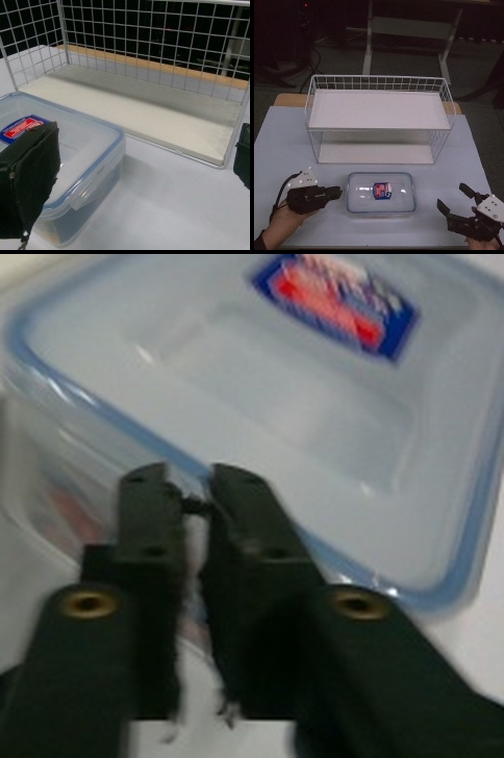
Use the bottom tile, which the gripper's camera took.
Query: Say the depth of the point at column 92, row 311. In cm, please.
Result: 14.5 centimeters
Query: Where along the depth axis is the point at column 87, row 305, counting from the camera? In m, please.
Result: 0.145 meters
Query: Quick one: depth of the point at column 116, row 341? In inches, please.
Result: 5.5 inches
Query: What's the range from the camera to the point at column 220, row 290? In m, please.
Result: 0.172 meters
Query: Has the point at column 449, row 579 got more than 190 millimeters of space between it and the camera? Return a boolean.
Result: False
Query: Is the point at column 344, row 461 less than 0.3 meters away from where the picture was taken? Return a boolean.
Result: True
